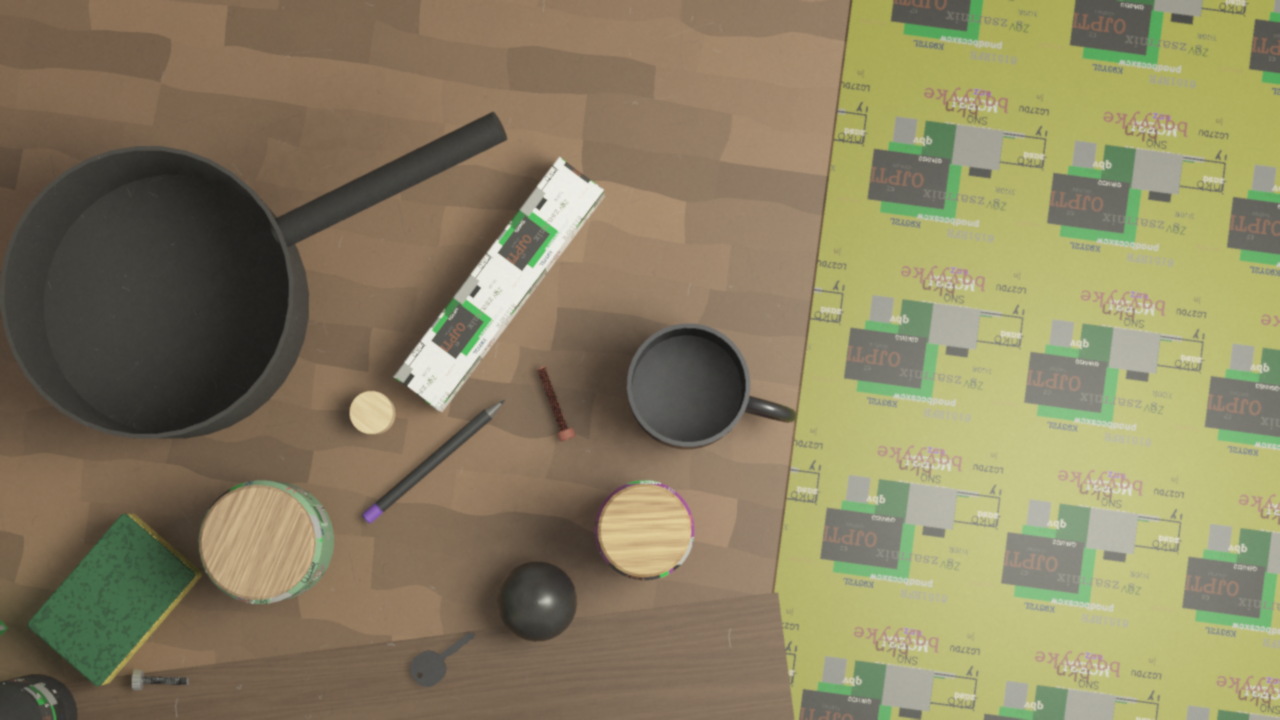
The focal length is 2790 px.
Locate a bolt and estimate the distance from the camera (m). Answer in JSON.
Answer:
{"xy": [142, 680], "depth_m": 1.986}

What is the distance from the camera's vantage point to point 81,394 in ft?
6.573

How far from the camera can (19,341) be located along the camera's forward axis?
6.279 ft

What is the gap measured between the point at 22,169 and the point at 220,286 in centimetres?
16.8

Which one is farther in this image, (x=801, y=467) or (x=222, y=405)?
(x=801, y=467)

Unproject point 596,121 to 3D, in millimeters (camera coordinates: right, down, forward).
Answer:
(-31, -173, 2018)

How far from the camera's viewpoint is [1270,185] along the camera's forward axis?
2.957 metres

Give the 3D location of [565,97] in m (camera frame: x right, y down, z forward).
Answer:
(-0.054, -0.190, 2.019)

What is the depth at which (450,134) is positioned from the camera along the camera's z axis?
1881mm

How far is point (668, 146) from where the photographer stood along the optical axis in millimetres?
2017

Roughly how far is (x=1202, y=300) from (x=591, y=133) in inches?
44.50

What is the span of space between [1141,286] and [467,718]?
1207 mm

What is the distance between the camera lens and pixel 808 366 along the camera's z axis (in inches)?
116.04

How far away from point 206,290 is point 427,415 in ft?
0.600

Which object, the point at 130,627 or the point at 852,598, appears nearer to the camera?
the point at 130,627

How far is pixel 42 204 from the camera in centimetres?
191.3

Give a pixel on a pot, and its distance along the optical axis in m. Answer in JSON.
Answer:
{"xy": [177, 283], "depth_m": 2.008}

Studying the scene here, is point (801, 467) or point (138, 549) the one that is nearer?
point (138, 549)

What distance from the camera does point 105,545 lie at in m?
1.965
